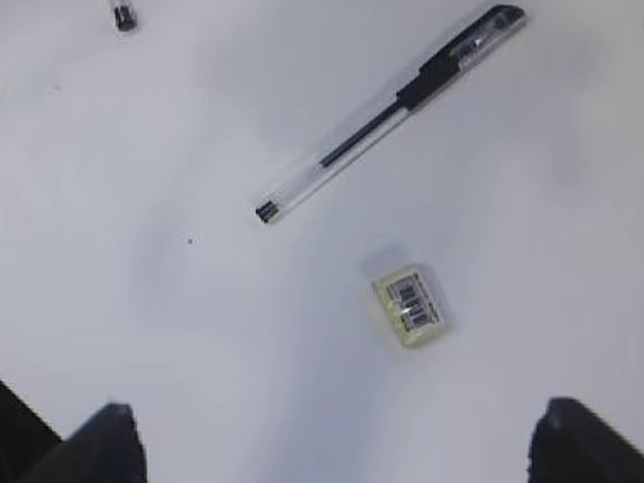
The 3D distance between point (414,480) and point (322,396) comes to 6 cm.
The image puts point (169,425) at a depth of 37 cm.
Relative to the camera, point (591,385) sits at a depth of 36 cm.
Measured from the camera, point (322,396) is 37 cm away.
